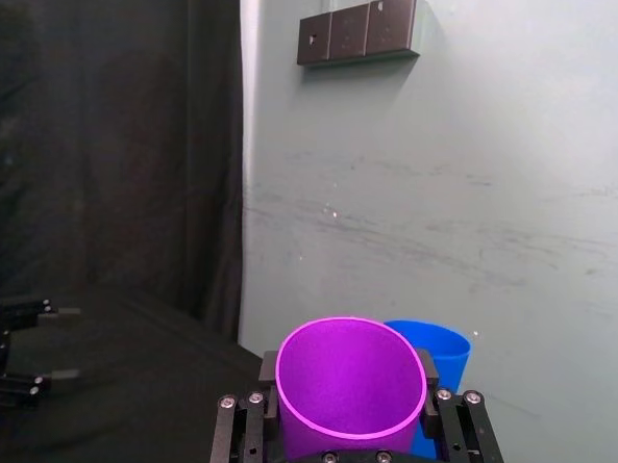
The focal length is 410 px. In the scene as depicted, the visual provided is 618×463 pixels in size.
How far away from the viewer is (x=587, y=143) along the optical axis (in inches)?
20.68

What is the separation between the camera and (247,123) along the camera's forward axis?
102.4 centimetres

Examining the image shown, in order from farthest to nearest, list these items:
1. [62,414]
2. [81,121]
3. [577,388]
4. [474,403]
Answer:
1. [81,121]
2. [577,388]
3. [62,414]
4. [474,403]

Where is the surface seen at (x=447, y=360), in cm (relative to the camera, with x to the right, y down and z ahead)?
(8.3, 7.8, 24.4)

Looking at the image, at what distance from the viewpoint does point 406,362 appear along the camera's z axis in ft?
0.49

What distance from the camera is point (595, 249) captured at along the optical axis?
526mm

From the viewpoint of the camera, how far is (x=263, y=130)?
993 mm

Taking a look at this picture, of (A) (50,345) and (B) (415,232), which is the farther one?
(B) (415,232)

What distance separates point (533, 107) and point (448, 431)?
22.48 inches

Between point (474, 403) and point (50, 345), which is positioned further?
point (50, 345)

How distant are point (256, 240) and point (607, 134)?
2.459ft

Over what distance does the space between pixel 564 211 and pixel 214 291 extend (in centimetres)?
78.1

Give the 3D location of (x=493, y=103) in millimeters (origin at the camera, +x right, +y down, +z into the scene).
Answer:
(276, -192, 607)

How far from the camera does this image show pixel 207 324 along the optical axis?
1030 mm

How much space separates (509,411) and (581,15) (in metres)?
0.57

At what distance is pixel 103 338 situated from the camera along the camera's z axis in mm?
606

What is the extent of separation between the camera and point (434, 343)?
0.30m

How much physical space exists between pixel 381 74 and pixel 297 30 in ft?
0.86

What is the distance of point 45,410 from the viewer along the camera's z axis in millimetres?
435

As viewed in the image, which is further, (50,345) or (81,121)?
(81,121)

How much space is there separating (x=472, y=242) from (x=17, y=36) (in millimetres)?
832

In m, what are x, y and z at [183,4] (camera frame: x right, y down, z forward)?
(-0.265, -0.482, 0.869)

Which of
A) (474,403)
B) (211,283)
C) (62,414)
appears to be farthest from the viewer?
(211,283)
